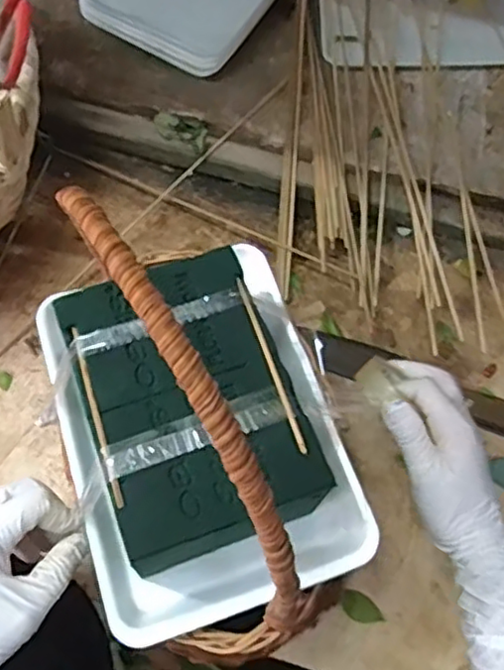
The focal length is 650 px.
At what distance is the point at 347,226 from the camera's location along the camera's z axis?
0.624m

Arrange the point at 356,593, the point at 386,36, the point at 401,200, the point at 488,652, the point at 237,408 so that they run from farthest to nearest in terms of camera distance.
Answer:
the point at 386,36
the point at 401,200
the point at 356,593
the point at 488,652
the point at 237,408

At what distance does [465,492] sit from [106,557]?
22.9cm

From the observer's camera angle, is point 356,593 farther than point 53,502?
Yes

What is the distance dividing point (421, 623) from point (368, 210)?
1.222 ft

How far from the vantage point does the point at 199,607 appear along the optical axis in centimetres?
36.6

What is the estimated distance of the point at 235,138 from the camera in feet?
2.187

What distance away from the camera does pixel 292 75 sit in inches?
27.65

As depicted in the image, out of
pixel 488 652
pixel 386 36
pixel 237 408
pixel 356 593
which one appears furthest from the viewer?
pixel 386 36

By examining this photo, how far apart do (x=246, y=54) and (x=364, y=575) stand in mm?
549

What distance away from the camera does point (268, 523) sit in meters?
0.266

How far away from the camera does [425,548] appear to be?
53.4 cm

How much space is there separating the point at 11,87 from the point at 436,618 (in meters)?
0.544

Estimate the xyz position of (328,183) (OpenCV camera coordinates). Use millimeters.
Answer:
(75, -147, 636)

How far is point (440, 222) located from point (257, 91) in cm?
23.7

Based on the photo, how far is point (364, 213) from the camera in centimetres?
64.0

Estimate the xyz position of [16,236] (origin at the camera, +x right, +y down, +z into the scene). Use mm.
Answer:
(-227, -95, 625)

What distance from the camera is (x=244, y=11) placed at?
68.4 centimetres

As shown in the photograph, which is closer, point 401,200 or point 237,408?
point 237,408

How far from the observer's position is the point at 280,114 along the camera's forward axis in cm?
68.1

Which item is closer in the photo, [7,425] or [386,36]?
[7,425]

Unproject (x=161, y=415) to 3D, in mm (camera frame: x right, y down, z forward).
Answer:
(-48, 43, 342)

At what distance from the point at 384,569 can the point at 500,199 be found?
370 millimetres
